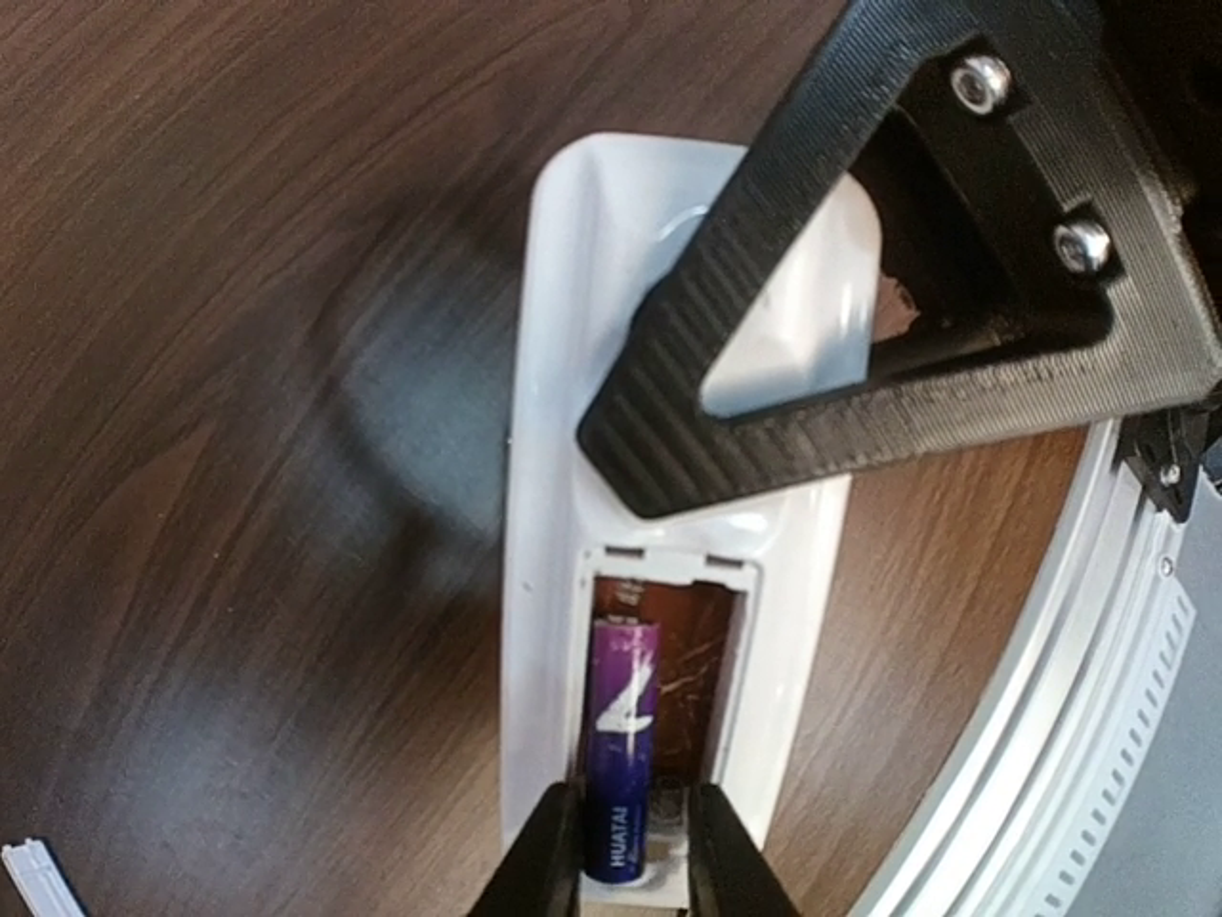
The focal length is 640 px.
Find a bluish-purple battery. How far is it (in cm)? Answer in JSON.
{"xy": [623, 746], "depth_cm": 8.9}
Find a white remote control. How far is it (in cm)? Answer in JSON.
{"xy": [554, 381], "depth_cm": 8.3}
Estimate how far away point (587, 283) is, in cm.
7.9
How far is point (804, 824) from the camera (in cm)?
18.9
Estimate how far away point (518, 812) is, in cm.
10.0
